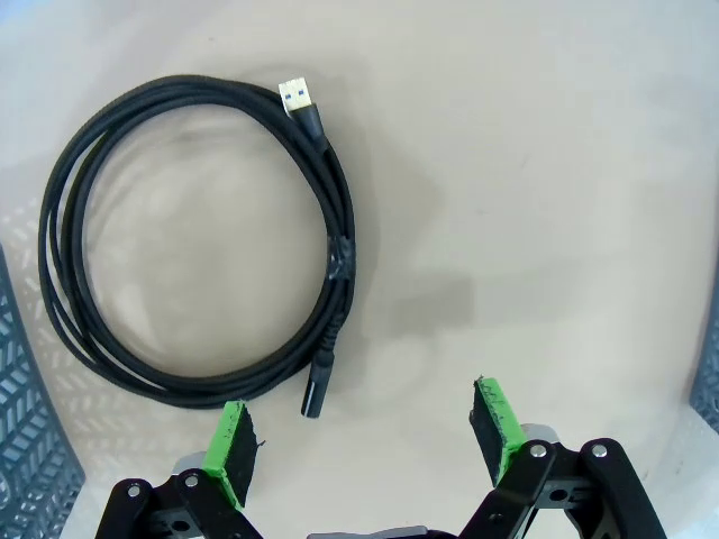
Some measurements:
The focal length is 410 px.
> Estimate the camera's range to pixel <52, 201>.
16.6 cm.
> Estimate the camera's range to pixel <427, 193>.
19.4 cm.
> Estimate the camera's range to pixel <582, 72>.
18.8 cm.
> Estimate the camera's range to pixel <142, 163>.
17.4 cm.
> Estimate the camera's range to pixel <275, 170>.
18.2 cm.
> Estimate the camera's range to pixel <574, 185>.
20.5 cm.
